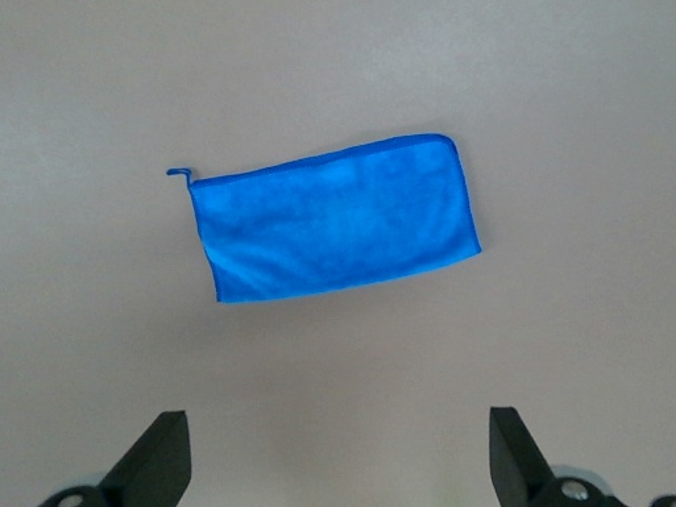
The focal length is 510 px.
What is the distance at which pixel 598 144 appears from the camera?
517 mm

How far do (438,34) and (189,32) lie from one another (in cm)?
25.8

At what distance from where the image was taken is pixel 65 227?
1.948 ft

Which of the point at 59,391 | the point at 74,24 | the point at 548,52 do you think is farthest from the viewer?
the point at 59,391

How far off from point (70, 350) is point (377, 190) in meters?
0.414

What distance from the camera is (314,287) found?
585 mm

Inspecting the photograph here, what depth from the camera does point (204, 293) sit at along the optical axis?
0.601 meters

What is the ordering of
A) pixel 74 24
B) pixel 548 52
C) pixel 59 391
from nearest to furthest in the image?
pixel 548 52
pixel 74 24
pixel 59 391

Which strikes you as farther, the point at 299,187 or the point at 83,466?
the point at 83,466

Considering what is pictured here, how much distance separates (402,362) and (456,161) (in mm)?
242

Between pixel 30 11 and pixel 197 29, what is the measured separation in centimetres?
17.5

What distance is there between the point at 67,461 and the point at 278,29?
0.584 m

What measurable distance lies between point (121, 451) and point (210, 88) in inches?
17.95

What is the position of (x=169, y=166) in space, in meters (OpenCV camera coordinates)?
(-0.183, -0.096, 0.566)

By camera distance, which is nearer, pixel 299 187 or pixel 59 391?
pixel 299 187

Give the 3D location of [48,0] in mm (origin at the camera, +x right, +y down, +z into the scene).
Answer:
(-300, -262, 535)

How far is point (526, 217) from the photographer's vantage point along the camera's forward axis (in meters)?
0.544

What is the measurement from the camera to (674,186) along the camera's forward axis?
52.1cm

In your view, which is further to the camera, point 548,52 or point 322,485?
point 322,485

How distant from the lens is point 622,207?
53.2 cm

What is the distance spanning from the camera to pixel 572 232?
543 millimetres

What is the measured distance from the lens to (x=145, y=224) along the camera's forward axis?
0.585 m

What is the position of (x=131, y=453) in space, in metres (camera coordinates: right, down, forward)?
(-0.051, 0.050, 0.132)
